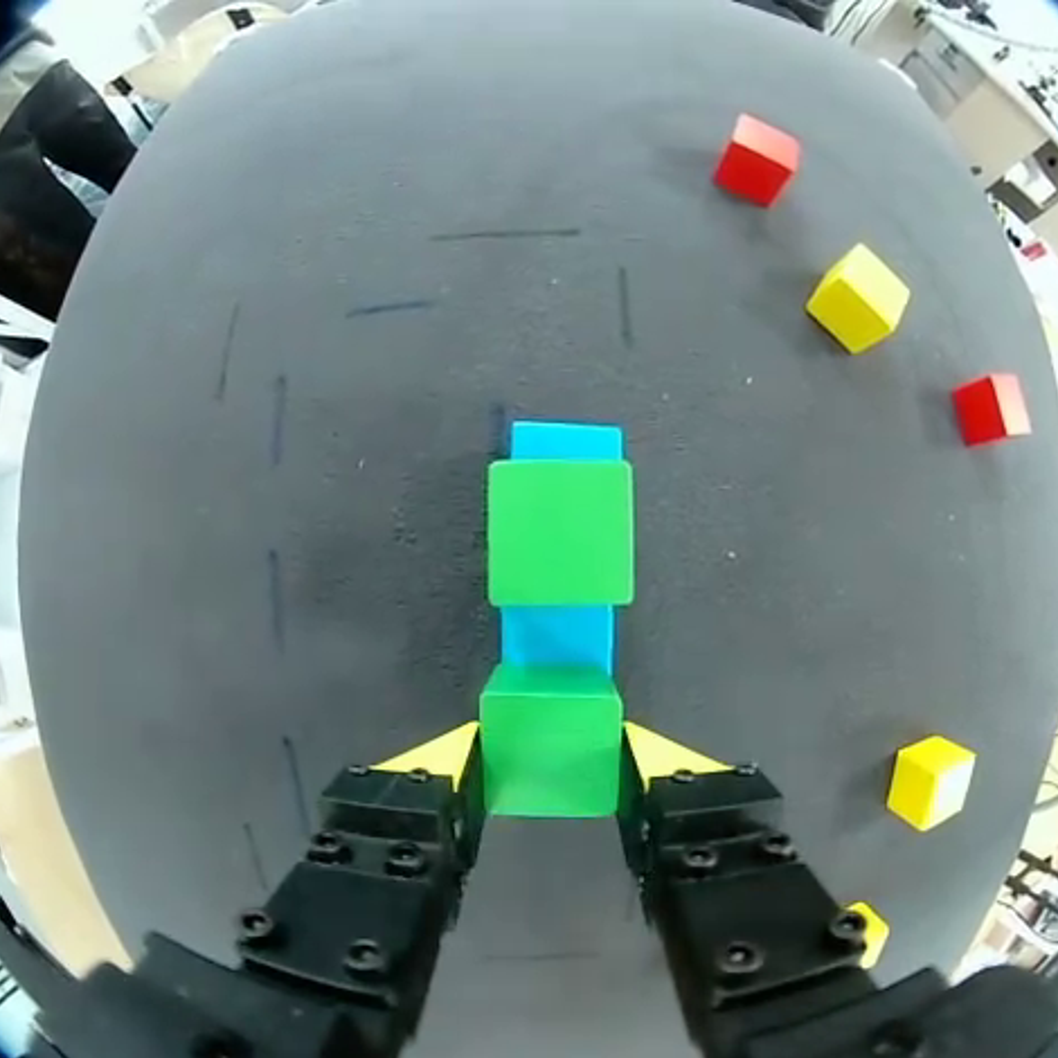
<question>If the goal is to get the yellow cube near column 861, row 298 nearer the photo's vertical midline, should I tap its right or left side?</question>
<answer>right</answer>
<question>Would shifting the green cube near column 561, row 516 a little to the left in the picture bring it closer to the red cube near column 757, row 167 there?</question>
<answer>no</answer>
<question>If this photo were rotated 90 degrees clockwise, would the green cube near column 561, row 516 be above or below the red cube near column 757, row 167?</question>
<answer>above</answer>
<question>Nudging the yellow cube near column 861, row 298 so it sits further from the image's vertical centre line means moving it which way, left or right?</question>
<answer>right</answer>
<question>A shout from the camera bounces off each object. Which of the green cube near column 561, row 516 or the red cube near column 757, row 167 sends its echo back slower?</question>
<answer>the red cube</answer>
